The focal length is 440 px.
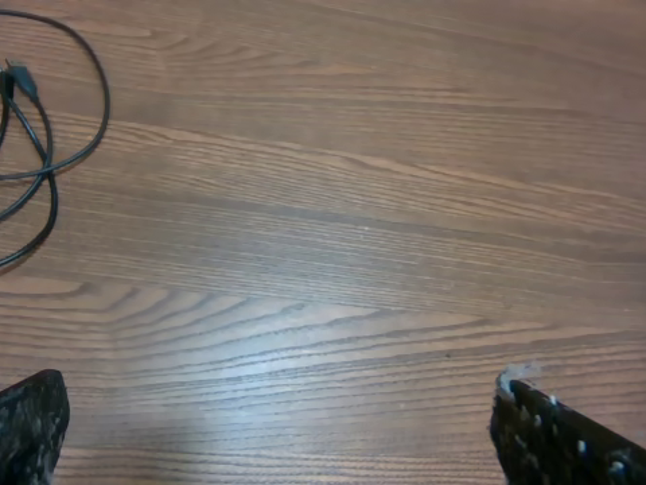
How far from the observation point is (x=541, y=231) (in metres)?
0.49

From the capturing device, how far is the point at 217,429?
325 millimetres

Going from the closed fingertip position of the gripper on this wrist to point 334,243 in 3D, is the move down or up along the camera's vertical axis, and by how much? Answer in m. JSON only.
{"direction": "up", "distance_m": 0.033}

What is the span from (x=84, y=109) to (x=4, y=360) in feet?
0.76

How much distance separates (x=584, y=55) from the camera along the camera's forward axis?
63.3 centimetres

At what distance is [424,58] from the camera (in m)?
0.54

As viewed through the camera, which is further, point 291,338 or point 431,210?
point 431,210

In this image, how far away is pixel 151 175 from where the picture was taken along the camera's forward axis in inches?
15.27

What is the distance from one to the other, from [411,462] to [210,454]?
0.16 metres

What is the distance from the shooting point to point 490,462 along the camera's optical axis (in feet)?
1.23

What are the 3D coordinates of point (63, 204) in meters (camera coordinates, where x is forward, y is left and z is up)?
(0.356, 0.222, 0.033)

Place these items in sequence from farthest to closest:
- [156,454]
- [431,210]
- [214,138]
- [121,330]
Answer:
[431,210] > [214,138] > [121,330] > [156,454]

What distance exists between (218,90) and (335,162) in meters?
0.14

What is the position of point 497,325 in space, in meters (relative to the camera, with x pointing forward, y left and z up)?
(0.428, -0.164, -0.079)

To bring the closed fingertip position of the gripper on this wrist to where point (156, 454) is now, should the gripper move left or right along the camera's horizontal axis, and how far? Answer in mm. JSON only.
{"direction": "left", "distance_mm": 112}

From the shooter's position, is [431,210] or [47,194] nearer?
[47,194]

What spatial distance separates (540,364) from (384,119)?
11.48 inches

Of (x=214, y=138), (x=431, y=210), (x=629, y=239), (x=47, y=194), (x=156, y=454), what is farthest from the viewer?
(x=629, y=239)

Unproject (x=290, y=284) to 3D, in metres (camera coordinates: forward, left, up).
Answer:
(0.385, 0.030, -0.037)

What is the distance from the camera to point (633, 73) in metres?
0.65

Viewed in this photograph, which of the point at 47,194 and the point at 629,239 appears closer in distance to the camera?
the point at 47,194

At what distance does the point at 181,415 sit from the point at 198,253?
131mm

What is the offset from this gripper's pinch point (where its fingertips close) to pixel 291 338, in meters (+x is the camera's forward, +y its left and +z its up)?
(0.272, 0.018, -0.047)

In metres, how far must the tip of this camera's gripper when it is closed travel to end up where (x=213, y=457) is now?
0.27

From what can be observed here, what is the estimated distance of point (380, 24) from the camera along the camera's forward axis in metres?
0.55

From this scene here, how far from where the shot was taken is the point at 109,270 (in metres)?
0.35

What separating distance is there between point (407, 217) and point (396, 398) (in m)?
0.17
